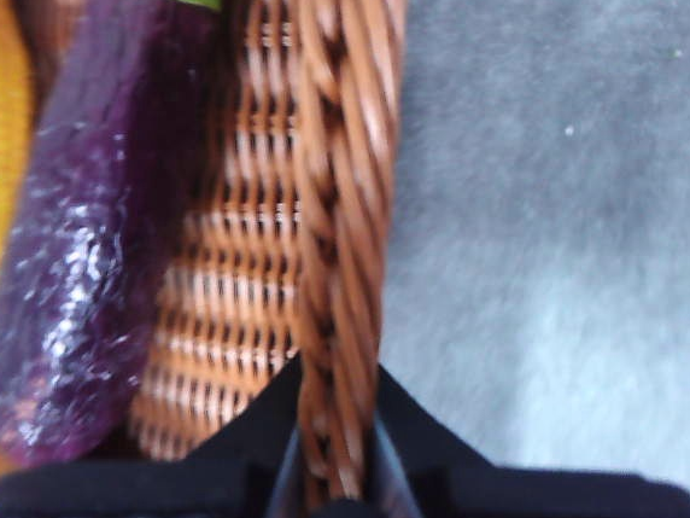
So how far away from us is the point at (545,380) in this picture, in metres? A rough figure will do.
About 0.15 metres from the camera.
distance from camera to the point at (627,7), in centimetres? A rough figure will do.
12 centimetres or so.
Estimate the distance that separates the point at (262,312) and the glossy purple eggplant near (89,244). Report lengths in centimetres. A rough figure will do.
Looks like 5 centimetres.
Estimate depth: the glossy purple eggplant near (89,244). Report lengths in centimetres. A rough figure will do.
About 13 centimetres.
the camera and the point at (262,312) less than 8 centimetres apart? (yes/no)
No.
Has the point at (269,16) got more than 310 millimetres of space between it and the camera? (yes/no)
No.
